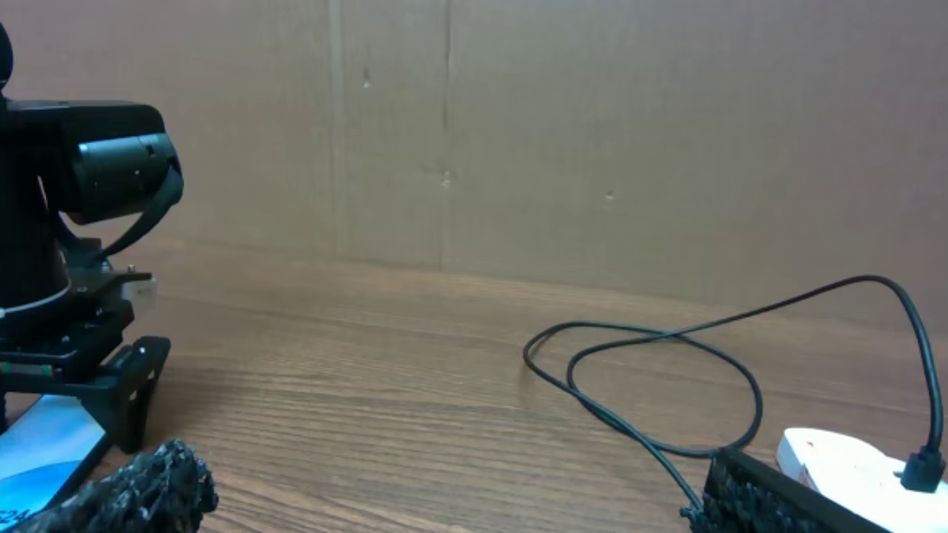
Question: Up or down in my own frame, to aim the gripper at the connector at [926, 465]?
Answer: Down

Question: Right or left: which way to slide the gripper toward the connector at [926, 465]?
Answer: Right

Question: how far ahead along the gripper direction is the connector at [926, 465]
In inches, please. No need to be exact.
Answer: 5 inches

